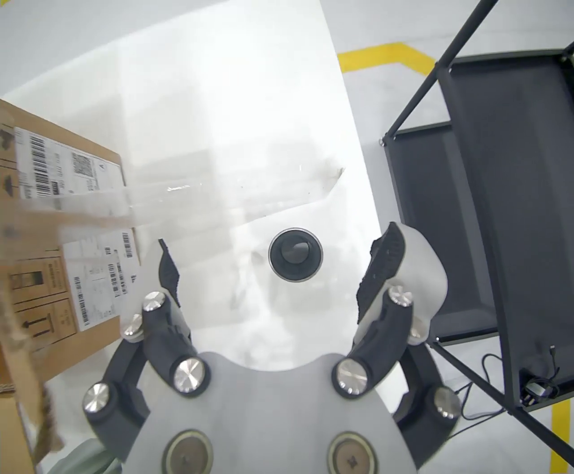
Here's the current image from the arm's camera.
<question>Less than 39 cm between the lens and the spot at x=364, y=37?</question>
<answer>no</answer>
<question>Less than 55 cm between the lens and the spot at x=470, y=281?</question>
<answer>no</answer>
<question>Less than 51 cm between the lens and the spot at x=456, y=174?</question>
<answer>no</answer>
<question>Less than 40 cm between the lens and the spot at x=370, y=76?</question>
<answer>no</answer>
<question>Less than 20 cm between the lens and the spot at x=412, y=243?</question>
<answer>yes</answer>
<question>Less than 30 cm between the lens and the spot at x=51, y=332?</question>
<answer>yes</answer>
